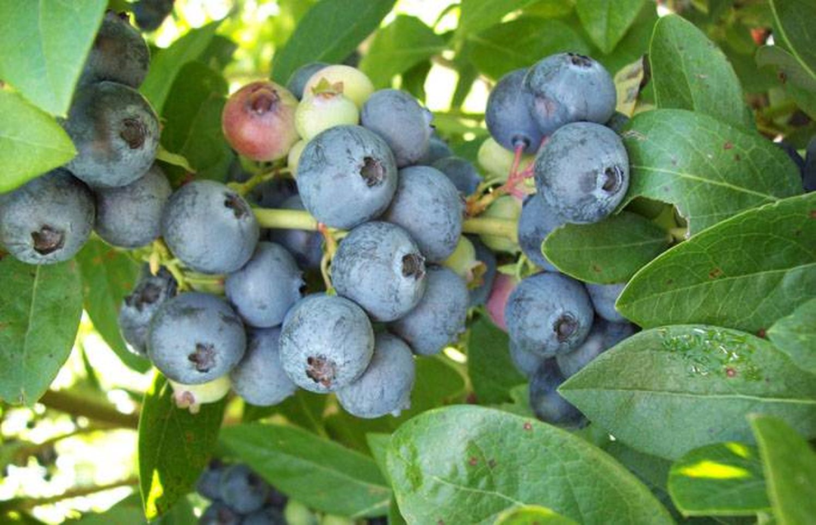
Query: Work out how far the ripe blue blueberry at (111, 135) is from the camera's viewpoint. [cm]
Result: 22.4 centimetres
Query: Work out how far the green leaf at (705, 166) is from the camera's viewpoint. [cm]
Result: 23.1 centimetres
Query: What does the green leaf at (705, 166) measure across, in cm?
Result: 1.8 centimetres
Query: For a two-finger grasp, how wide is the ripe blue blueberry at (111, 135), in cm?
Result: 1.6 centimetres
